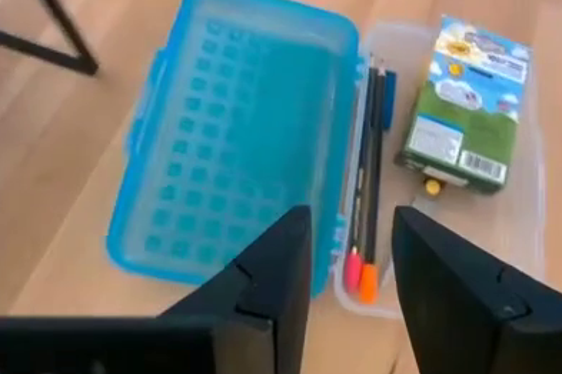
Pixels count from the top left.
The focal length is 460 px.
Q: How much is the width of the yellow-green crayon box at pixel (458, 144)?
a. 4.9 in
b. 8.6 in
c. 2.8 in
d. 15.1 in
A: c. 2.8 in
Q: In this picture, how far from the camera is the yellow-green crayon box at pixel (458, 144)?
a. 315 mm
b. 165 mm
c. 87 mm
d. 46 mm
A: a. 315 mm
